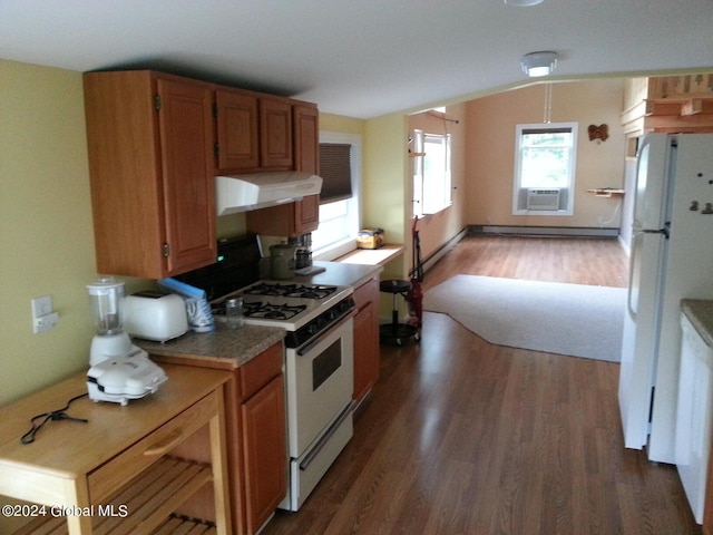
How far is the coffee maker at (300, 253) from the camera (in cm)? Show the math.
Endpoints: (301, 234), (300, 269)
Actual span ≈ 22.5 cm
Span in the image = sqrt((301 - 300)^2 + (269 - 234)^2) = 35 px
Focal length ≈ 570 px
Distance = focal length * actual span / span in the image = 570 * 22.5 / 35 = 366.4 cm
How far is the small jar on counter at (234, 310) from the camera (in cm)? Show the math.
Endpoints: (234, 297), (234, 328)
Actual span ≈ 14.1 cm
Span in the image = 328 - 297 = 31 px
Distance = focal length * actual span / span in the image = 570 * 14.1 / 31 = 259.3 cm
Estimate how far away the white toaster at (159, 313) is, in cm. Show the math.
Endpoints: (123, 317), (187, 317)
Actual span ≈ 26.8 cm
Span in the image = 187 - 123 = 64 px
Distance = focal length * actual span / span in the image = 570 * 26.8 / 64 = 238.7 cm
